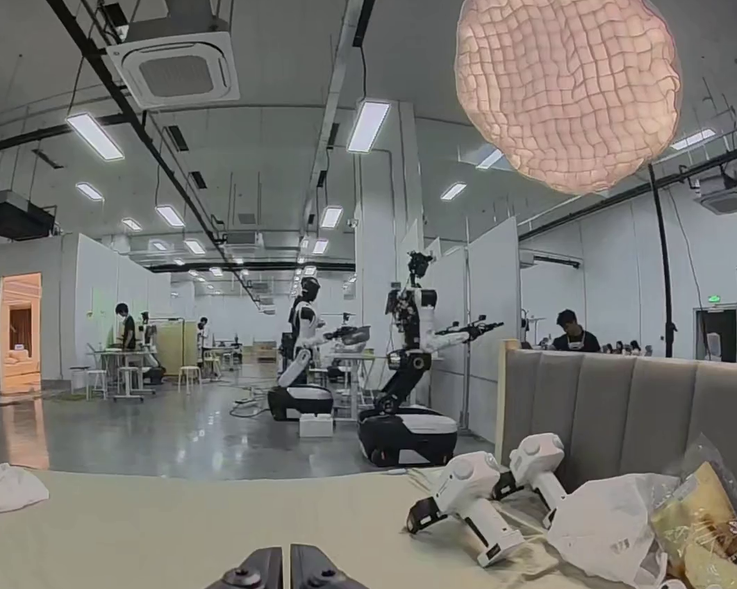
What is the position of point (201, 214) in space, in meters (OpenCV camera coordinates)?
(-3.283, -1.733, 7.461)

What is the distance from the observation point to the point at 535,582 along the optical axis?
1.591 ft

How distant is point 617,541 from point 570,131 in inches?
45.42

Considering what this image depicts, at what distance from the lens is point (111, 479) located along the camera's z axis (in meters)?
0.821

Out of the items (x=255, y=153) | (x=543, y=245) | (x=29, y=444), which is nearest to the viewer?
(x=29, y=444)

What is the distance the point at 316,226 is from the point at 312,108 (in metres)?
2.346

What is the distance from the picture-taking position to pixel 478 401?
330.3 centimetres

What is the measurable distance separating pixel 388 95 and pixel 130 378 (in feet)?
20.235

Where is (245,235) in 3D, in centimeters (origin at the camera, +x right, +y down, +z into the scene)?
(-245.9, -126.1, 782.5)

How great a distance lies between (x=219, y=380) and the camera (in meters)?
6.391

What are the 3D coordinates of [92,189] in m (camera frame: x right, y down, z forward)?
(-5.057, -2.295, 6.195)

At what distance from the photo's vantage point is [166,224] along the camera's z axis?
7280 millimetres

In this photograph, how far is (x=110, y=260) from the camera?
258.79 inches

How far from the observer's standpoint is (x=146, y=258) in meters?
7.167

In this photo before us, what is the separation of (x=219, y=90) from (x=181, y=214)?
15.335 feet

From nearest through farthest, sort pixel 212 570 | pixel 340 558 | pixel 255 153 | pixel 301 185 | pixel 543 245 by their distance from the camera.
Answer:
pixel 212 570
pixel 340 558
pixel 255 153
pixel 301 185
pixel 543 245

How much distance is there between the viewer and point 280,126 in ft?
21.853

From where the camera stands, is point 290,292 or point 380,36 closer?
point 380,36

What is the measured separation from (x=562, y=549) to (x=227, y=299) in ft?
23.814

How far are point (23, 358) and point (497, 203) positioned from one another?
1021.4 cm

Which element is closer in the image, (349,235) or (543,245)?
(349,235)

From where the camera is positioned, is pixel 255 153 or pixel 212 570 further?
pixel 255 153

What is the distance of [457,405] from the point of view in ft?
12.176
